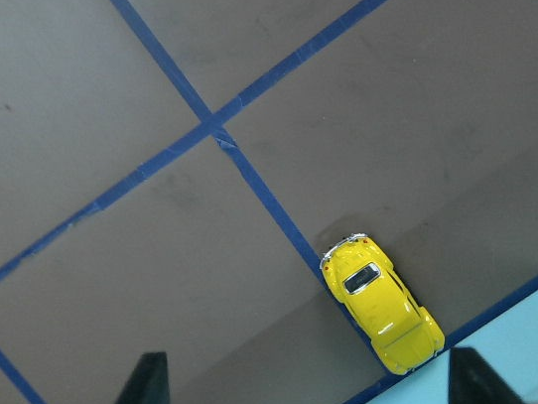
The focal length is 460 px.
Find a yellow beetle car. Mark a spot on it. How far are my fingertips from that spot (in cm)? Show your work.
Where the fingertips would meet: at (304, 359), depth ≈ 16.0 cm
Yellow beetle car: at (362, 280), depth ≈ 31.2 cm
Ahead = object depth - fingertip depth = 31.2 - 16.0 = 15.2 cm
Right of the fingertips ≈ 5.0 cm
Down from the fingertips ≈ 0.1 cm
Distance = sqrt(ahead^2 + right^2 + down^2) = sqrt(15.2^2 + 5.0^2 + 0.1^2) = 16.0 cm
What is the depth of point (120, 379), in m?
0.36
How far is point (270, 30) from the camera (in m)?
0.32
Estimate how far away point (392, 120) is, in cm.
32.6
